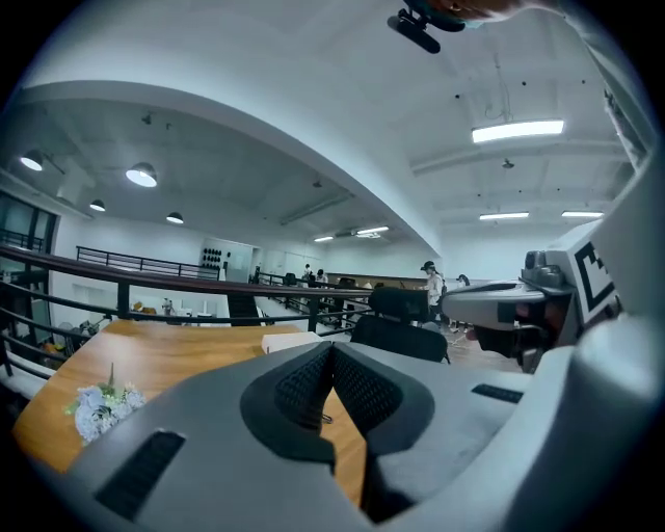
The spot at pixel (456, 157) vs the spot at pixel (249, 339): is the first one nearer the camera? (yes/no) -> no
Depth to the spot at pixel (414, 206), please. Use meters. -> about 2.4 m
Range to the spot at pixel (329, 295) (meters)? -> about 1.3 m
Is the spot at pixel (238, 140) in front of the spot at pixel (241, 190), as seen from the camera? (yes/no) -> yes
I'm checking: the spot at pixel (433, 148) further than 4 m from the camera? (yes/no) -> no
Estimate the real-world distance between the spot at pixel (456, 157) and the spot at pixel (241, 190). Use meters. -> about 4.6 m
